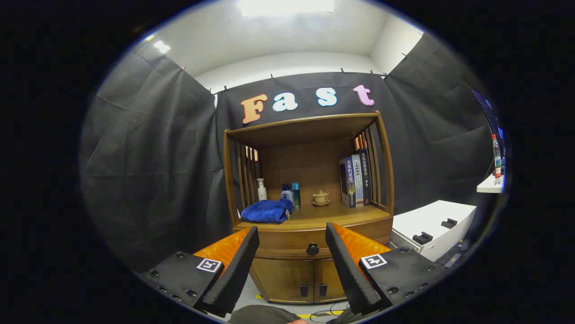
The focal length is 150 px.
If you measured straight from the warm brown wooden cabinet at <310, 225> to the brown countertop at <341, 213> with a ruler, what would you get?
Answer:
About 15.4 cm.
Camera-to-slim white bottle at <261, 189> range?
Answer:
About 74.6 cm.
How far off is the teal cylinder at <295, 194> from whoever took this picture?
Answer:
About 74.6 cm.
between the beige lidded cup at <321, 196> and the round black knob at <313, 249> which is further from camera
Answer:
The beige lidded cup.
